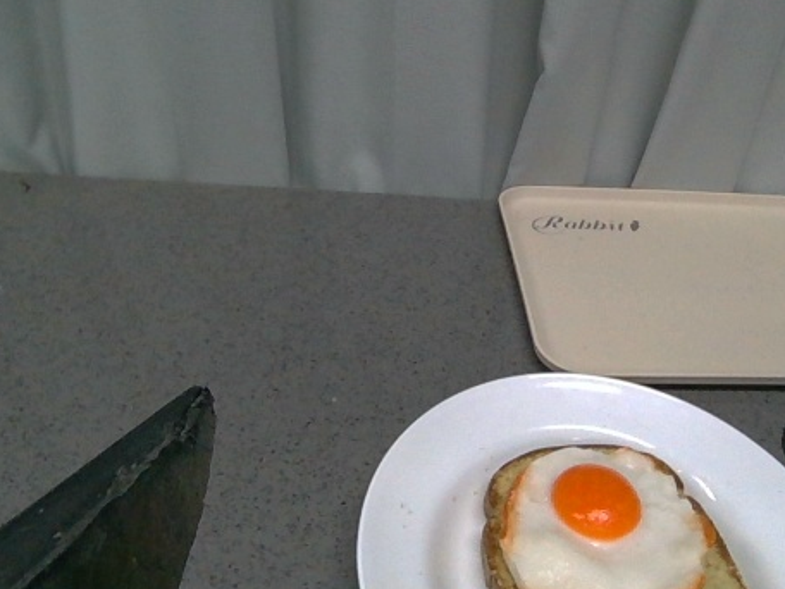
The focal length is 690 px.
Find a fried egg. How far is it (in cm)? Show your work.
Position in the image: (605, 541)
Edge pixels: (501, 540), (708, 546)
Size in pixels = √((708 − 501)² + (546 − 540)²) = 207 px
Physical size ≈ 8.9 cm
Depth = focal length × physical size / size in pixels = 690 × 8.9 / 207 = 29.7 cm
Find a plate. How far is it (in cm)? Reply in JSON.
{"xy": [420, 577], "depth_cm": 30.0}
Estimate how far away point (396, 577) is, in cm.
29.3
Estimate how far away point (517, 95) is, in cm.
61.5
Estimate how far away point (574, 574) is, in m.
0.281
